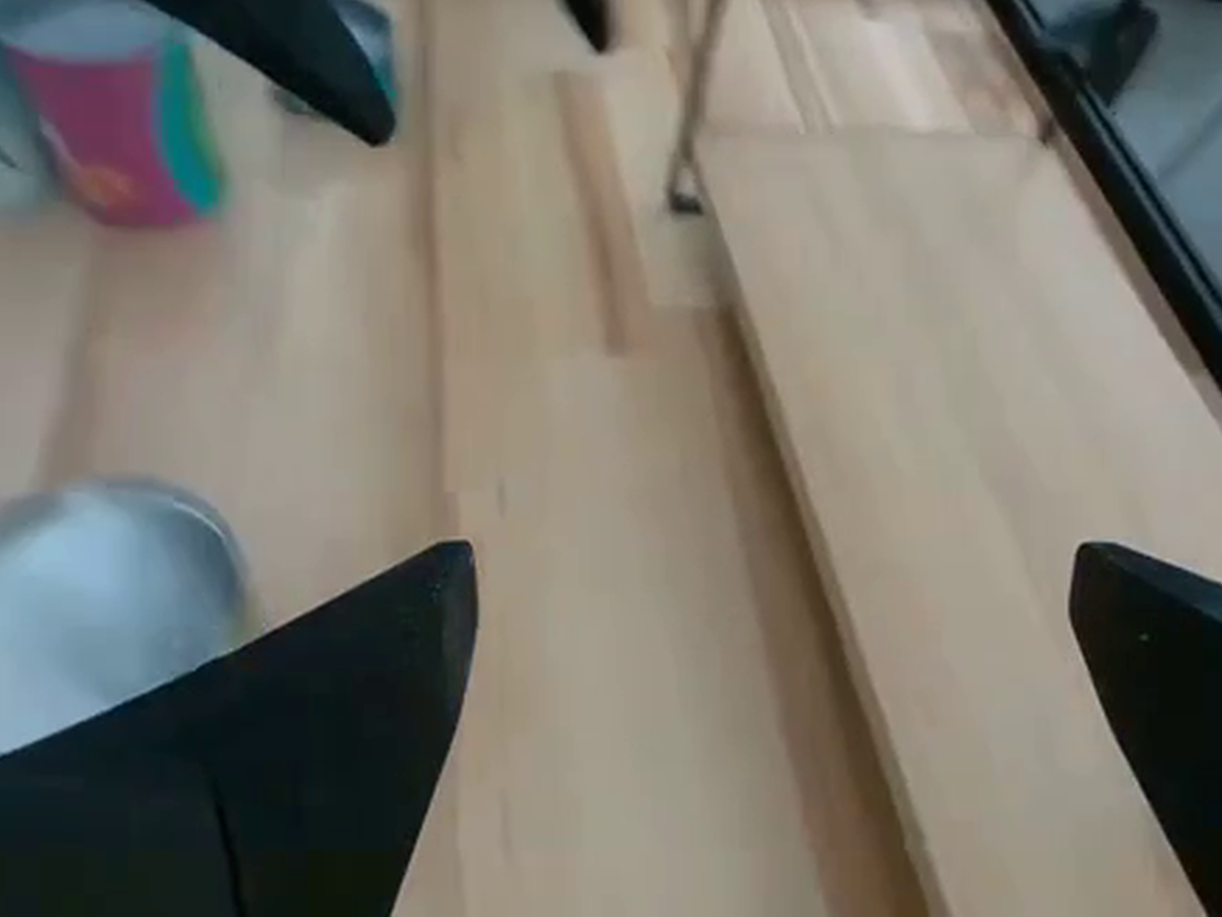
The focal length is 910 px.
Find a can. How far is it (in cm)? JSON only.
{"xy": [99, 48], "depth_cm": 32.7}
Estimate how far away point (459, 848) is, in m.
0.28
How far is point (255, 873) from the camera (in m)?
0.06
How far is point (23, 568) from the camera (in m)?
0.21
